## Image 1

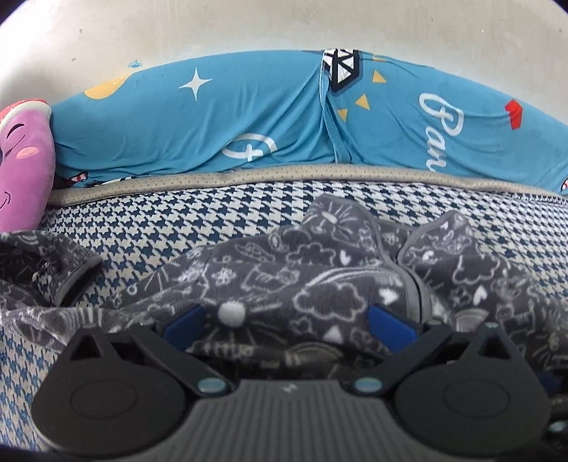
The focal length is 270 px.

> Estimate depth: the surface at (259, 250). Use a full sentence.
By my estimate, the surface at (259, 250) is 22.3cm from the camera.
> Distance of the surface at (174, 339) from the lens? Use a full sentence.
Relative to the camera, the surface at (174, 339) sits at a depth of 9.9cm.
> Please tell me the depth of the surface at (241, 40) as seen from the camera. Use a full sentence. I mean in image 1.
Seen from the camera, the surface at (241, 40) lies at a depth of 33.1cm.
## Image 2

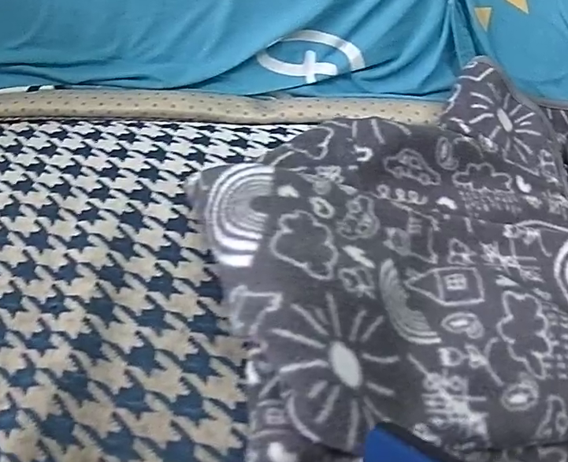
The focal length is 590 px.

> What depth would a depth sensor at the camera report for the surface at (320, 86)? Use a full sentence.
The camera sees the surface at (320, 86) at a depth of 42.7cm.
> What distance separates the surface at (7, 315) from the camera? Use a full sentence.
The distance from the camera to the surface at (7, 315) is 25.5cm.
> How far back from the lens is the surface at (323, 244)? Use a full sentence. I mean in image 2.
The photo places the surface at (323, 244) at a depth of 25.2cm.
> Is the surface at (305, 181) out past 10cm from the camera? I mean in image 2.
yes
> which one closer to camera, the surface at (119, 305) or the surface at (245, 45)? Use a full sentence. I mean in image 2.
Between the surface at (119, 305) and the surface at (245, 45), the one closer to the camera is the surface at (119, 305).
